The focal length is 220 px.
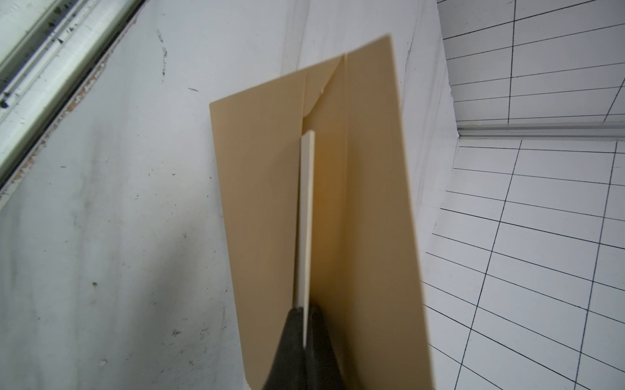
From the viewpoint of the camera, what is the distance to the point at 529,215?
1.744 ft

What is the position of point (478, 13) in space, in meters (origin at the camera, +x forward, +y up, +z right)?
(0.429, 0.333, 0.339)

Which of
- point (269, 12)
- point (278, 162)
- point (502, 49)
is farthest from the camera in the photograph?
point (502, 49)

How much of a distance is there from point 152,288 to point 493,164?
791mm

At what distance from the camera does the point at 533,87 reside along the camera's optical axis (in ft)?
1.638

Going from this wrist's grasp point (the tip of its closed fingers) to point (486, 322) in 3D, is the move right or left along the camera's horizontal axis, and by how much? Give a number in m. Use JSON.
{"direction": "right", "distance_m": 0.431}

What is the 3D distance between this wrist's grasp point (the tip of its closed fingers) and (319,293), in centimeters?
2.1

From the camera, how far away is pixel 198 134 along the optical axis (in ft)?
0.516

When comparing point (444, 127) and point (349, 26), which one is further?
point (444, 127)

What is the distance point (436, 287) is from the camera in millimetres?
606

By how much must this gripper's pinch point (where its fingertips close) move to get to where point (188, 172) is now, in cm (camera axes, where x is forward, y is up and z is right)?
(6.2, 6.5, -8.5)

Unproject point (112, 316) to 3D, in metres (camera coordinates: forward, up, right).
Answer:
(0.140, -0.072, -0.124)

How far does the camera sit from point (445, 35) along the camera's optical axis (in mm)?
485

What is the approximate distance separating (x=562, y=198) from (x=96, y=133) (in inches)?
31.76

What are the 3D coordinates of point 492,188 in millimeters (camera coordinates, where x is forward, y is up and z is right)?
(595, 16, 508)

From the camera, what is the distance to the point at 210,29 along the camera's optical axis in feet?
0.497

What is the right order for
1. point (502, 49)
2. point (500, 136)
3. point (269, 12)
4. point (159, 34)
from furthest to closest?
1. point (500, 136)
2. point (502, 49)
3. point (269, 12)
4. point (159, 34)

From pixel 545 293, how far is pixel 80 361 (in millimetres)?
749

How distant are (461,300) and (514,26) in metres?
0.578

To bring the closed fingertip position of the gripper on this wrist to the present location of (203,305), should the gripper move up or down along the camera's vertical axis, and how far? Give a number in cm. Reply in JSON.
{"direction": "down", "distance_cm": 3.5}

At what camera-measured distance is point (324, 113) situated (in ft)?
0.244

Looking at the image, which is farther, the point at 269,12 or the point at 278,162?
the point at 269,12

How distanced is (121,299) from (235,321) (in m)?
0.097

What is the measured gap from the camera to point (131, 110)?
5.11 inches

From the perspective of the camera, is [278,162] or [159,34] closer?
[278,162]

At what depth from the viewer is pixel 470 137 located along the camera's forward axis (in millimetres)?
662

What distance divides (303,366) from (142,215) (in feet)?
0.442
